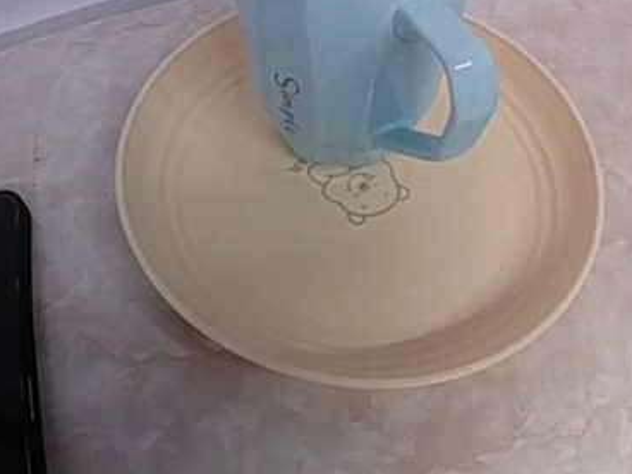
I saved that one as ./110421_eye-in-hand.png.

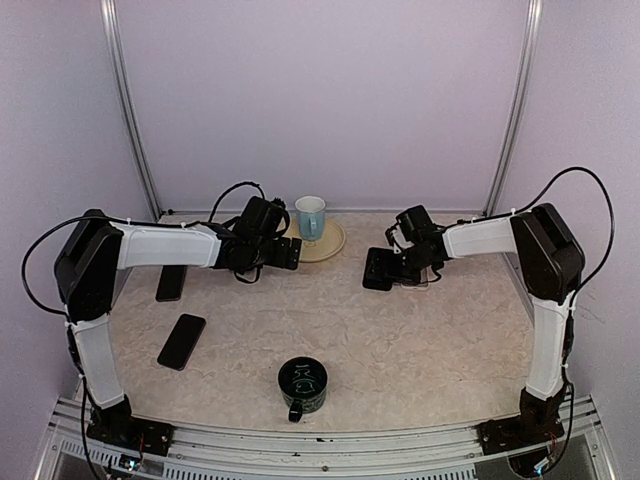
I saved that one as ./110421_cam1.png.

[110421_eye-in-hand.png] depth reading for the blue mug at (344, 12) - 170 mm
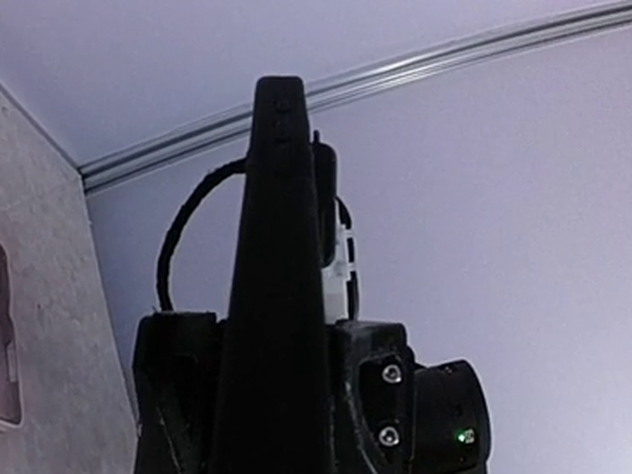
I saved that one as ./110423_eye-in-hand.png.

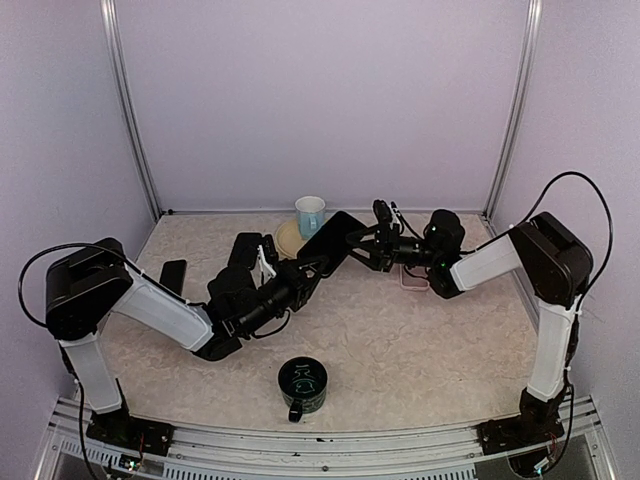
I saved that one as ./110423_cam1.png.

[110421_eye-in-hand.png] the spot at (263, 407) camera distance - 213 mm
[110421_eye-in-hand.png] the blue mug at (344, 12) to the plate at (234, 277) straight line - 111 mm
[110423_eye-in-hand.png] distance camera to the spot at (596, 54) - 835 mm
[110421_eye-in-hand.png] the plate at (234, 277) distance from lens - 234 mm
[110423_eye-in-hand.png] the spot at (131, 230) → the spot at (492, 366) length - 493 mm
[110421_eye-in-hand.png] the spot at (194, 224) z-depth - 244 mm
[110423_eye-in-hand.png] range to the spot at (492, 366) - 691 mm
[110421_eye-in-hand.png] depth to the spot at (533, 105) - 268 mm
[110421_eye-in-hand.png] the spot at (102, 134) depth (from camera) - 276 mm
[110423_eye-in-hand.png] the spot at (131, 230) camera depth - 785 mm
